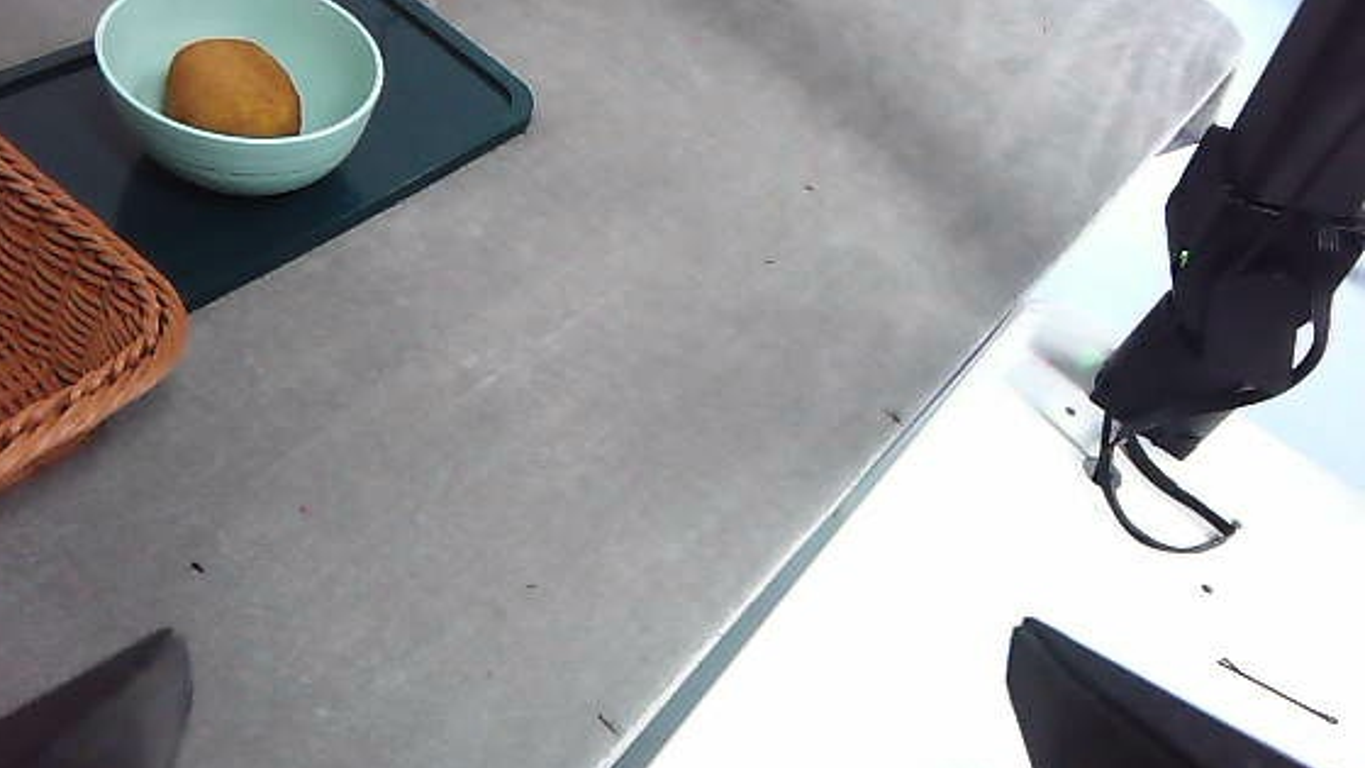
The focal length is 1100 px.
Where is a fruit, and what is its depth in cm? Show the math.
Pixel: (230, 88)
Edge pixels: (166, 87), (293, 87)
Apparent size = 293 - 166 = 127 px
True size ≈ 5.4 cm
Distance from the camera = focal length · true size / apparent size = 1100 · 5.4 / 127 = 46.8 cm
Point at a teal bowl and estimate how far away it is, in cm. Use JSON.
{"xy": [310, 35], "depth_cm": 53.5}
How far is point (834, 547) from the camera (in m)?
0.476
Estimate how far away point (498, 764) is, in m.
0.380
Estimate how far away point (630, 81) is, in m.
0.647
